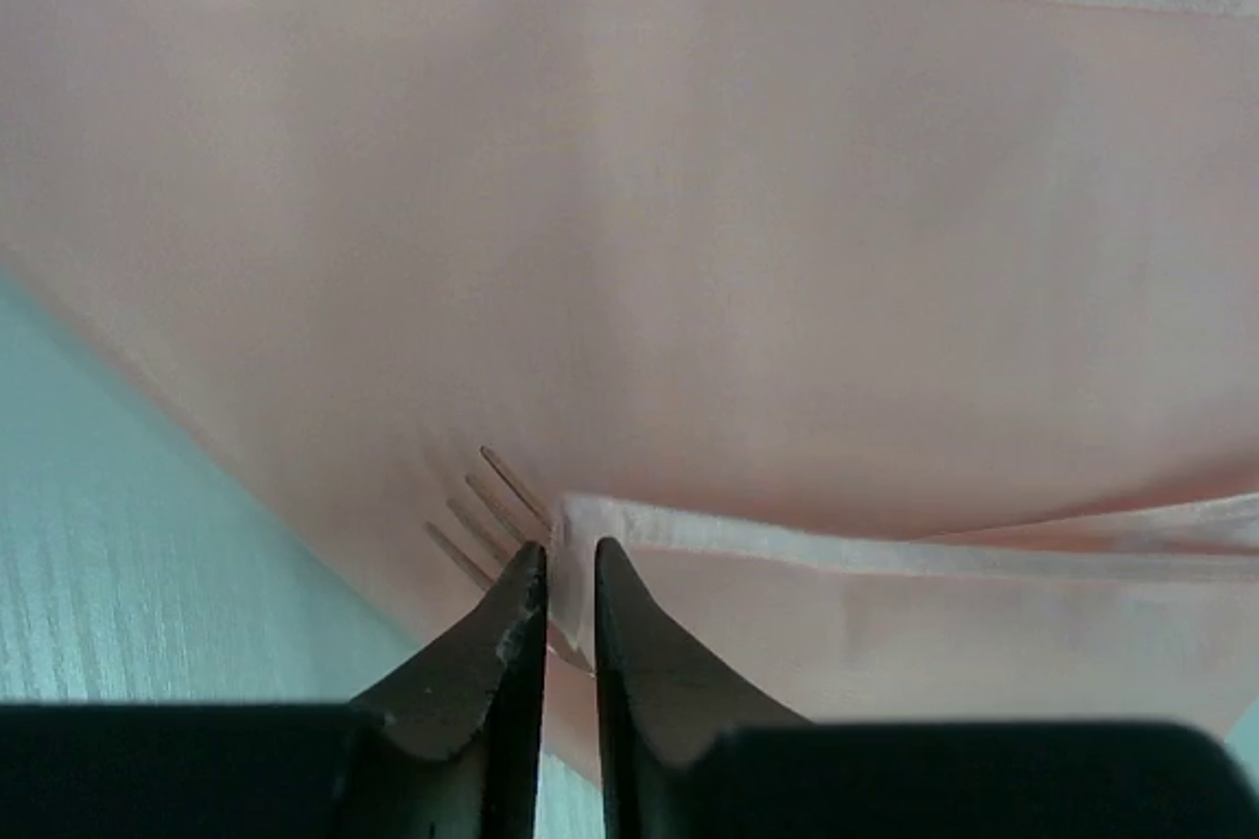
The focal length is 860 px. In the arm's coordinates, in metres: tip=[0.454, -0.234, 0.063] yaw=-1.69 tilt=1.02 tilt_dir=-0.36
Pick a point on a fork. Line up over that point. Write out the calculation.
Fork: pixel (499, 538)
Going straight down, the gripper lands at: (490, 552)
Error right in the image ~ 0.002 m
Error up in the image ~ 0.003 m
Image right, in the arm's axes = (cos(yaw), sin(yaw)) = (cos(-1.69), sin(-1.69)) = (-0.119, -0.993)
Image up, in the arm's axes = (-sin(yaw), cos(yaw)) = (0.993, -0.119)
Move = error right * image right + error up * image up = 0.002 * (-0.119, -0.993) + 0.003 * (0.993, -0.119) = (0.003, -0.002) m
Target = tip + move = (0.454, -0.234) + (0.003, -0.002) = (0.457, -0.236) m
Distance to move = sqrt(0.003**2 + (-0.002)**2) = 0.004 m
Lined up to begin with (within 0.02 m)? 0.004 < 0.02, so yes
